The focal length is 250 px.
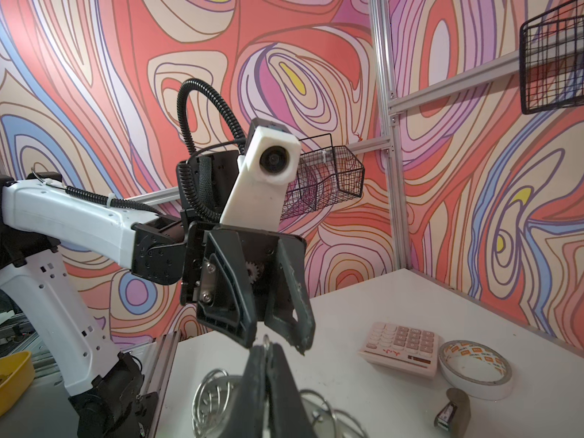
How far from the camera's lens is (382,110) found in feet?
2.48

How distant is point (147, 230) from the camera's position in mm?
252

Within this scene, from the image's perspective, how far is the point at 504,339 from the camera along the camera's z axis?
503 millimetres

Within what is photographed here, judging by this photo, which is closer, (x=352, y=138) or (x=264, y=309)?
(x=264, y=309)

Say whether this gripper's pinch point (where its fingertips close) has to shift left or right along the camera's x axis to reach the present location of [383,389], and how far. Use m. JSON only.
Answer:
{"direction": "right", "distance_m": 0.163}

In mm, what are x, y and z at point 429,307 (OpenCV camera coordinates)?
(318, 194, 621)

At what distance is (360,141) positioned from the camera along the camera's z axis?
0.75 metres

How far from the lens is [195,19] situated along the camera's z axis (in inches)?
23.09

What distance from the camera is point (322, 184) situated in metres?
0.71

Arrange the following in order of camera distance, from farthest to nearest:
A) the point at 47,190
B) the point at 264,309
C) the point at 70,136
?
1. the point at 70,136
2. the point at 47,190
3. the point at 264,309

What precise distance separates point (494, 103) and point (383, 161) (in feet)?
0.96

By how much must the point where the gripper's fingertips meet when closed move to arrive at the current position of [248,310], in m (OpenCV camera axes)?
(-0.011, -0.005, 0.033)

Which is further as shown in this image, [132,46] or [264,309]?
[132,46]

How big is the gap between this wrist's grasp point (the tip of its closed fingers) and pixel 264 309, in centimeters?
10.5

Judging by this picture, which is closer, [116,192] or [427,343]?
[427,343]

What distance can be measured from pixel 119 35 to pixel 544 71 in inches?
32.77

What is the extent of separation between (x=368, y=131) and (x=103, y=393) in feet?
2.67

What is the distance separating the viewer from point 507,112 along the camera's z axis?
1.684 ft

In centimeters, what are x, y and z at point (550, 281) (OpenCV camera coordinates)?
(46.3, 10.5, 50.7)

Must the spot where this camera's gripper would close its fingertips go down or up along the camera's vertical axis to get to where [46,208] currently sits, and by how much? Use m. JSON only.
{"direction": "up", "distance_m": 0.061}

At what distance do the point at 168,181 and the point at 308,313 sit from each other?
60.7 centimetres

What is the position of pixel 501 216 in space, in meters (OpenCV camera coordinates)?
(0.426, -0.004, 0.562)

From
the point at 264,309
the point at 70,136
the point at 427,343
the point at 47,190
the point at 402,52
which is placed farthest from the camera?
the point at 402,52

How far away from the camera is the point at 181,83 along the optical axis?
59.5 cm

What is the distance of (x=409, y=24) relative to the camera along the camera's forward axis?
0.66 metres

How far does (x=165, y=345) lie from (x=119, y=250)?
1.623ft

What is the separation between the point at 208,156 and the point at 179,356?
0.55 m
